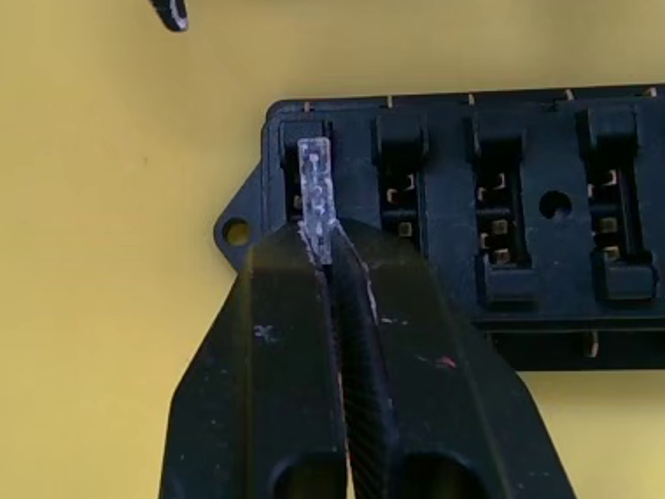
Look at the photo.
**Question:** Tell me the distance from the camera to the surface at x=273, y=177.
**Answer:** Approx. 115 millimetres

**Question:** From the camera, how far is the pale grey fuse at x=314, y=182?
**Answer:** Approx. 105 millimetres

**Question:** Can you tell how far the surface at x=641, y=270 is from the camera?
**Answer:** Approx. 104 millimetres

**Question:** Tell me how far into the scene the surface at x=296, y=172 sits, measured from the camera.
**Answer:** Approx. 114 millimetres

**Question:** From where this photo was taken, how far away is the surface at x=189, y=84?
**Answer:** Approx. 125 millimetres

